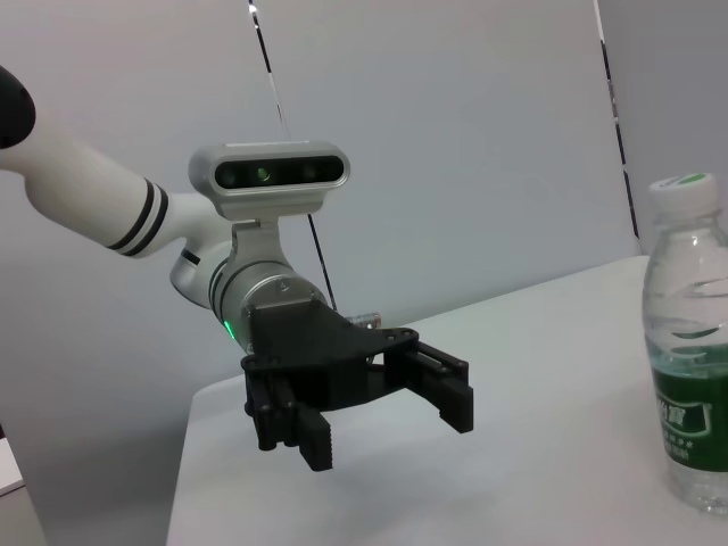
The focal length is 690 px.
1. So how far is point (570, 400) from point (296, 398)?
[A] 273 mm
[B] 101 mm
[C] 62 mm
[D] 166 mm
[A] 273 mm
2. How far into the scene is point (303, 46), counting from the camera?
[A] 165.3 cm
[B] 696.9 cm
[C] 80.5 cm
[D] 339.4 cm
[C] 80.5 cm
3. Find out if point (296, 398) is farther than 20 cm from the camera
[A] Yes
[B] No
[A] Yes
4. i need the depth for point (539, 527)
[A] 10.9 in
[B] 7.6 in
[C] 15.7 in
[C] 15.7 in
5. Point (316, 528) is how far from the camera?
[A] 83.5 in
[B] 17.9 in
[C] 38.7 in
[B] 17.9 in
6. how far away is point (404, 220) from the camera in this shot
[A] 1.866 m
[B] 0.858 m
[B] 0.858 m
